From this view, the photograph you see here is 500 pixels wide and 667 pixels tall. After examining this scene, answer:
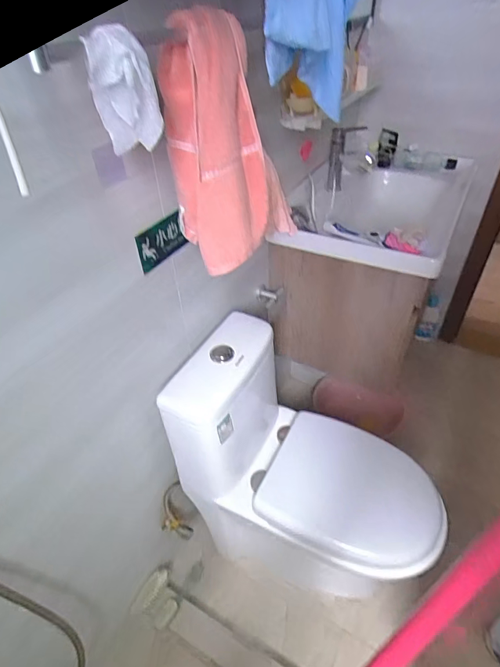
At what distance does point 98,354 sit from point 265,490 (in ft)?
1.689

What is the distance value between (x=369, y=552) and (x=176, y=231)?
2.602 feet

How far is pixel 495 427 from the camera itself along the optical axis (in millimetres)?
1565

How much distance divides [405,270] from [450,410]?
2.925ft

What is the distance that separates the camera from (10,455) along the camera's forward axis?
75.9cm

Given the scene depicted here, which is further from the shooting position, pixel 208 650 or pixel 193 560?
pixel 193 560

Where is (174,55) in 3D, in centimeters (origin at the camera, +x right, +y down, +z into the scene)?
(-10.0, -37.1, 53.3)

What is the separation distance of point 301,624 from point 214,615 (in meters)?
0.243

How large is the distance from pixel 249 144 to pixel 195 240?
0.179m

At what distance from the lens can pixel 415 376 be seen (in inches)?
69.61

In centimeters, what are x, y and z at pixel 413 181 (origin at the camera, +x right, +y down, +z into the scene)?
(59.0, -54.8, 144.2)

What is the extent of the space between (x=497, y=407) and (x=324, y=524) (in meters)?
1.125

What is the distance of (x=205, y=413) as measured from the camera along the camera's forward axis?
2.927ft

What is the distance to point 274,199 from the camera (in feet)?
3.223

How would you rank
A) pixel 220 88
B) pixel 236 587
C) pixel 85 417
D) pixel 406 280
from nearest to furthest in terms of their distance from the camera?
pixel 220 88 → pixel 85 417 → pixel 406 280 → pixel 236 587

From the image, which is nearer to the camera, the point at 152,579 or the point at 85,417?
the point at 85,417

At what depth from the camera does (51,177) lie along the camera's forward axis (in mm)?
577

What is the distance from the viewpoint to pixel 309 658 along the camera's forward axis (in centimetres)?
104.9

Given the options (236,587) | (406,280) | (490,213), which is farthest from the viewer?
(490,213)

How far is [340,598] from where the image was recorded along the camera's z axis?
1165mm

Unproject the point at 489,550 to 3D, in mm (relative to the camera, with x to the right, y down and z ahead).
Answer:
(181, 163, 300)

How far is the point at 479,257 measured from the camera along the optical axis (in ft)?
5.800

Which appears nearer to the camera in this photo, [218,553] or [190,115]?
[190,115]
